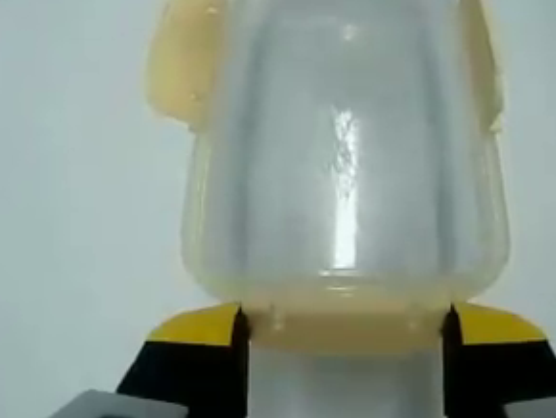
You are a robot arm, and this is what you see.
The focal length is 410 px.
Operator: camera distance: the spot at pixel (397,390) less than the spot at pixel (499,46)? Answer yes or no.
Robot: yes
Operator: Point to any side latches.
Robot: (185,52)
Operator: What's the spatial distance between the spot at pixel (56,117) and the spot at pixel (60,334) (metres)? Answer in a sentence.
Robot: Measured in 3D, the distance from the spot at pixel (56,117) to the spot at pixel (60,334) is 0.136 metres.
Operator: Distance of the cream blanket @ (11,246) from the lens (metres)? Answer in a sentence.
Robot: I'd need a view that shows the cream blanket, and this one doesn't.
